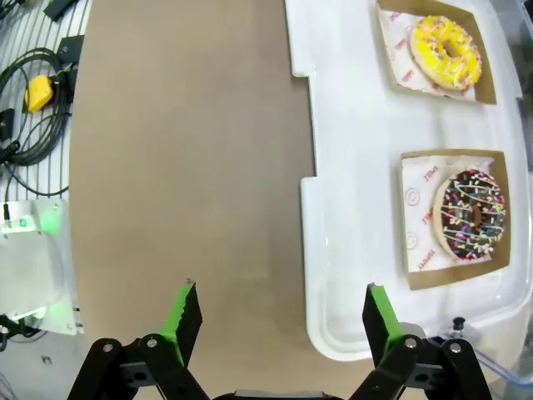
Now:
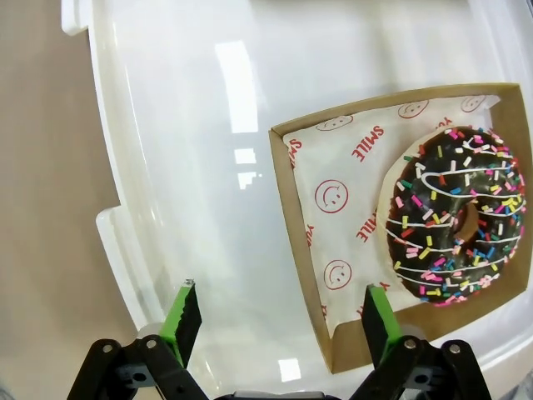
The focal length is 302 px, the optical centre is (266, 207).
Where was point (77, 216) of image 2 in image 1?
[264, 182]
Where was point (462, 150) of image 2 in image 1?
[474, 177]
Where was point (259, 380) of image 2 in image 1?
[356, 310]
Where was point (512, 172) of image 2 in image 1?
[497, 193]
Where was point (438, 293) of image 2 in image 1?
[463, 247]
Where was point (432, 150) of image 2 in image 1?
[461, 176]
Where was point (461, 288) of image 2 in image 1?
[474, 247]
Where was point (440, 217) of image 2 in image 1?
[464, 204]
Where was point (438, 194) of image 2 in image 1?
[463, 194]
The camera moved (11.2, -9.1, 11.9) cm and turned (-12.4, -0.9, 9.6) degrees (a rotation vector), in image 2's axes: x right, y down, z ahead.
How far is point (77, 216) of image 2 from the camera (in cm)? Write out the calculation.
Same point in image 1: (264, 182)
Lens distortion: too large to triangulate
Depth by eye ≈ 16.3 cm
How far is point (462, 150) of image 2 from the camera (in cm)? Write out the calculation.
Same point in image 1: (474, 177)
Lens distortion: too large to triangulate
Depth by eye ≈ 11.6 cm
